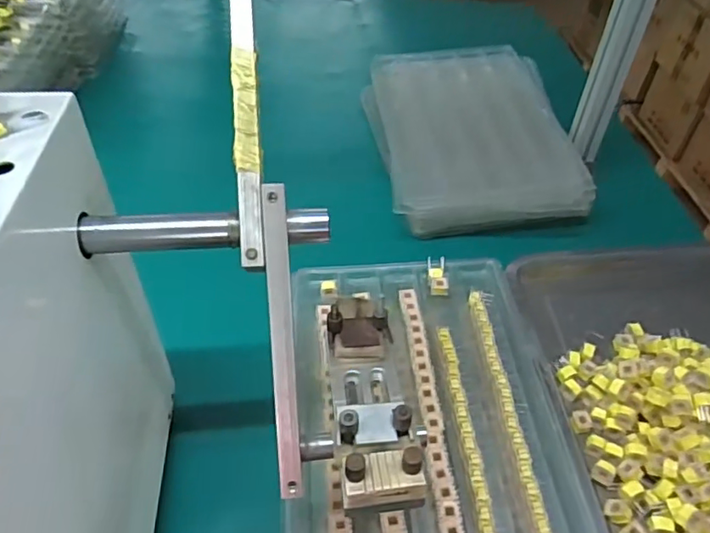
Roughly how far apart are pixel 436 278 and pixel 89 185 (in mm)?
315

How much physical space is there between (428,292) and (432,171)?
148 mm

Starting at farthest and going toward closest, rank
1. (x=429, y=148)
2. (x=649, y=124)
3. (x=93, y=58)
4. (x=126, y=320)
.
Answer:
(x=649, y=124), (x=93, y=58), (x=429, y=148), (x=126, y=320)

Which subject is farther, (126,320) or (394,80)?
(394,80)

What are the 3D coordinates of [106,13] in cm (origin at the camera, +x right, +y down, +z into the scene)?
(-38.3, -39.2, 89.2)

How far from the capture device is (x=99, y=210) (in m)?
0.328

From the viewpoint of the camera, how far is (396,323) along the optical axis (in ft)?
1.731

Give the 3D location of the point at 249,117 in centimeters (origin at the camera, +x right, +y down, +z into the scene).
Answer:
(-5.7, -8.1, 30.9)

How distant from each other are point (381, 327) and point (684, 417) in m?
0.280

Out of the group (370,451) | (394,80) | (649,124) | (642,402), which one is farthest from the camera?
(649,124)

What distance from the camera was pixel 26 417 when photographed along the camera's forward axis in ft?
0.777

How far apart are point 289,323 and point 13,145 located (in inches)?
6.00

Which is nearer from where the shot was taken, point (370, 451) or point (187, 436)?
point (370, 451)

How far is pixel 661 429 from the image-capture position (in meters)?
0.436

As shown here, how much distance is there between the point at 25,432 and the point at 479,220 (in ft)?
1.600

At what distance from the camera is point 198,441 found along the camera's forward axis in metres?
0.458

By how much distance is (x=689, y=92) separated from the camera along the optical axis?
157.3 cm

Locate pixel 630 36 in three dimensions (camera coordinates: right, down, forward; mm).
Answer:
(288, -239, 566)

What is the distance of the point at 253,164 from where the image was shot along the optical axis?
30.6 cm

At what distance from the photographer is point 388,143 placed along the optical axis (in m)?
0.687

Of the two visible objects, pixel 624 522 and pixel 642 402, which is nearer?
pixel 624 522

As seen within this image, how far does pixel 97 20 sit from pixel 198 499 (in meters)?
0.751

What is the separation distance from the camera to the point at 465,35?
40.89 inches
